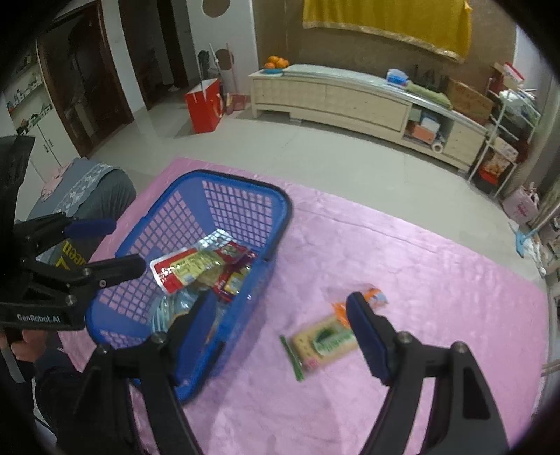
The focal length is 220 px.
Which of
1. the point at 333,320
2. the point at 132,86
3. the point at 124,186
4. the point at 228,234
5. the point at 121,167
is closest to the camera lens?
the point at 333,320

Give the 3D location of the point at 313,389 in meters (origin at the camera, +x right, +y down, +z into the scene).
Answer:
(0.041, 0.195, 0.224)

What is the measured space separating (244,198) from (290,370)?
0.766 feet

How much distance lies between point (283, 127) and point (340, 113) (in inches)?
16.11

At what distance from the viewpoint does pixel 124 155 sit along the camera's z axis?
143.7cm

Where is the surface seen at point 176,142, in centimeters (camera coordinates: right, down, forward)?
(-81.1, -73.3, 139.7)

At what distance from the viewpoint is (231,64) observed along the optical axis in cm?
137.4

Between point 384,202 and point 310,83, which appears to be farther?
point 310,83

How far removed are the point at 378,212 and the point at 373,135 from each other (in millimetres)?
1158

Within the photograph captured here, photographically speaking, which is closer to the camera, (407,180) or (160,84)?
(407,180)

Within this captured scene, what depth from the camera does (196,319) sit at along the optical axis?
0.089m

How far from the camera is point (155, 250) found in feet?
0.854

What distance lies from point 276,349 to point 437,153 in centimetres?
152.3

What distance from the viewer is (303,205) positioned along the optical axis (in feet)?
1.292

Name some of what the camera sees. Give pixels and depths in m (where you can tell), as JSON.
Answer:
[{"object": "small orange packet", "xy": [375, 294], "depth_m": 0.285}, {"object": "blue mesh basket", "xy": [243, 182]}, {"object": "green-labelled cracker pack", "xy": [322, 343], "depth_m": 0.246}]

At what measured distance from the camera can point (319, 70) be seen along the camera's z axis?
1094mm

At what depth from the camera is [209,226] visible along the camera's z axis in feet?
1.136

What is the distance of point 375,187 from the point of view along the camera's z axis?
1.014 metres
